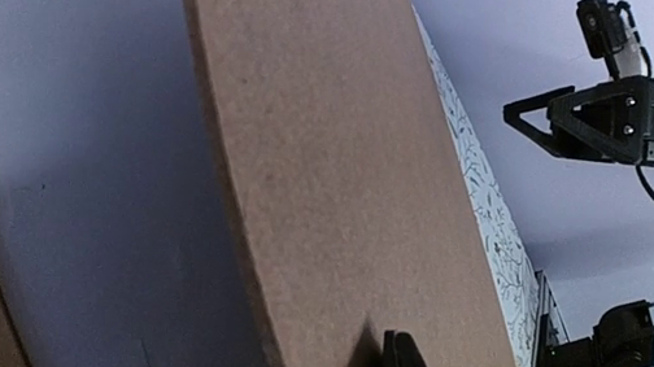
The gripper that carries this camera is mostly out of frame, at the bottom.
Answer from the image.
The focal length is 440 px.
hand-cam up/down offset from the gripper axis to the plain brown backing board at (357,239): 1 inch up
